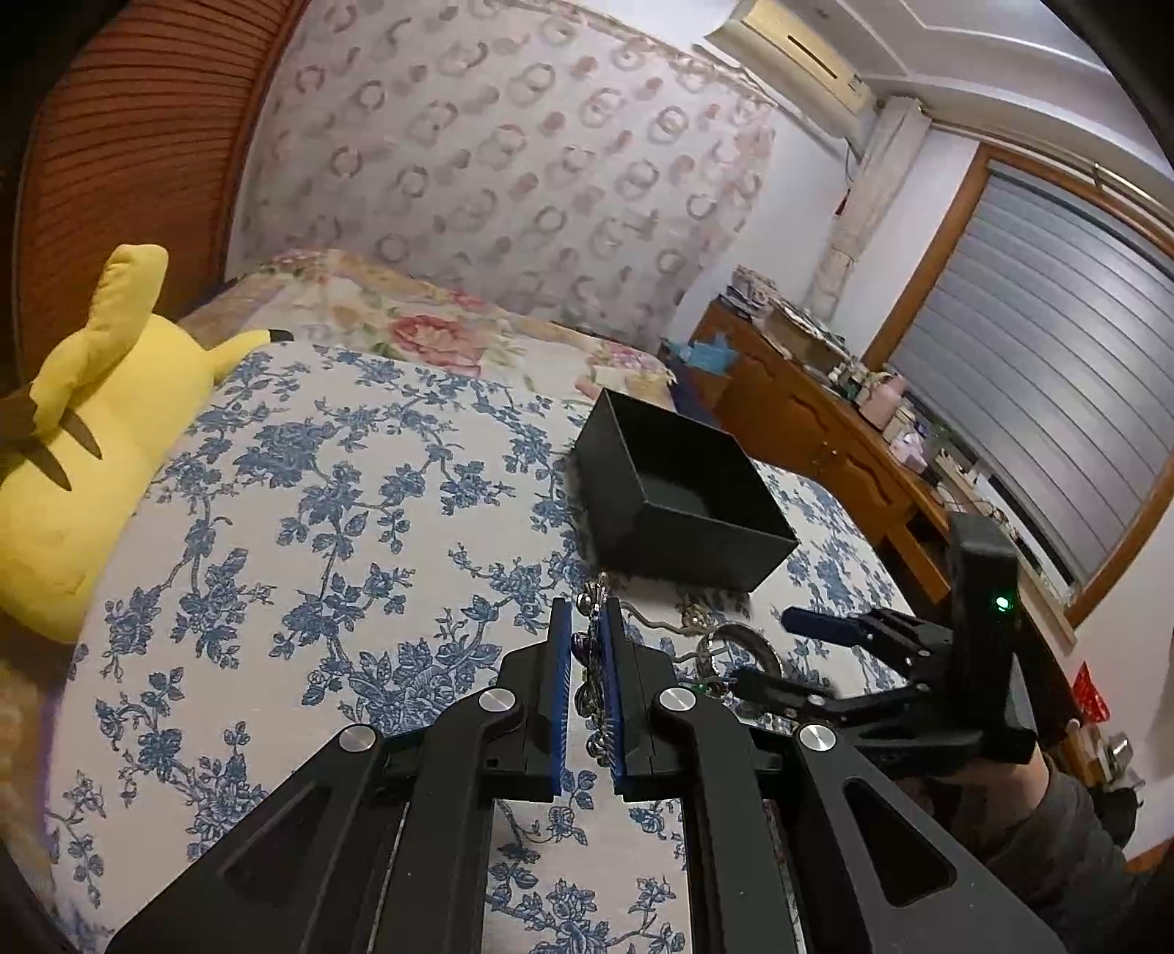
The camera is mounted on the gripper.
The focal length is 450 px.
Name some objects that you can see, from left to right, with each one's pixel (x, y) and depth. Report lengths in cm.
1. floral bedding: [334, 297], 91.4 cm
2. black box: [668, 494], 36.5 cm
3. wooden cabinet: [781, 417], 170.9 cm
4. pink bottle: [883, 401], 148.5 cm

